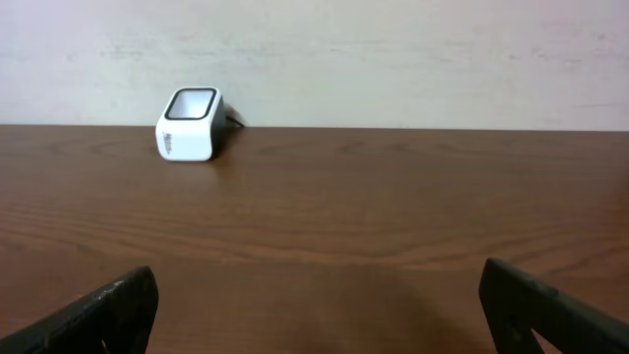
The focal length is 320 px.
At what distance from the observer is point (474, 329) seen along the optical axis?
254mm

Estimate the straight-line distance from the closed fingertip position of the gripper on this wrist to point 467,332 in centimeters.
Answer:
22.0

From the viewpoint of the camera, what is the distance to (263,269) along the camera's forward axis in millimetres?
315

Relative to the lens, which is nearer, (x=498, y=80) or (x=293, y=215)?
(x=293, y=215)

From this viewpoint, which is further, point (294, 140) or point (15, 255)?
point (294, 140)

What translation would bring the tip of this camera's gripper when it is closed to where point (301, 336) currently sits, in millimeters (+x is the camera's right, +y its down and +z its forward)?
(-8, 94, 160)

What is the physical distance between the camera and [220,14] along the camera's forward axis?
0.528m

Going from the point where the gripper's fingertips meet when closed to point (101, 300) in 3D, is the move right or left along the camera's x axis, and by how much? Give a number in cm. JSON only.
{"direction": "left", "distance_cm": 4.8}

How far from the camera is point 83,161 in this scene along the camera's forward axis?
1.708ft

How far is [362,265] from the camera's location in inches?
12.43

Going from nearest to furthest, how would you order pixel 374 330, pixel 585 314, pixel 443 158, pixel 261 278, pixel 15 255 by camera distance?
1. pixel 585 314
2. pixel 374 330
3. pixel 261 278
4. pixel 15 255
5. pixel 443 158

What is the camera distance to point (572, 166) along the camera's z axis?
46.4 cm

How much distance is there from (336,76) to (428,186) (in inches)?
10.20

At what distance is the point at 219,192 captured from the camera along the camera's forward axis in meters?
0.434

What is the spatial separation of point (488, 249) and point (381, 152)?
22.8 cm

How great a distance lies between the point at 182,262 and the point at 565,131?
659mm

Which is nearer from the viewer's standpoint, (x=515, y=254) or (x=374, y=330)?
(x=374, y=330)

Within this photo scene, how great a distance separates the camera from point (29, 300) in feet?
0.958

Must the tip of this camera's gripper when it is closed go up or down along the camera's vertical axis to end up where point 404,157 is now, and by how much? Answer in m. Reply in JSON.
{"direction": "up", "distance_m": 0.063}

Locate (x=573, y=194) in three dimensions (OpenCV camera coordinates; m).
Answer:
(0.336, 0.024, 0.405)

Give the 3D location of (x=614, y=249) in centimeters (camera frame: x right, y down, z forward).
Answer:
(30.9, 7.5, 32.2)

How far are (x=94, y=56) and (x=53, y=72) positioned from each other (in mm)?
100

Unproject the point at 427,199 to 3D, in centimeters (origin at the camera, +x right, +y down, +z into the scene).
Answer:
(14.7, 3.0, 40.5)

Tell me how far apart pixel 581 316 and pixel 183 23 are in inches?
24.43

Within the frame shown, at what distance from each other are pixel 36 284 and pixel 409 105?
0.572 metres

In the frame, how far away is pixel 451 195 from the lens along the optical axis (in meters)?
0.410

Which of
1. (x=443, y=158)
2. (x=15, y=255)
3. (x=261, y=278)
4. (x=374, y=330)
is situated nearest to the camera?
(x=374, y=330)
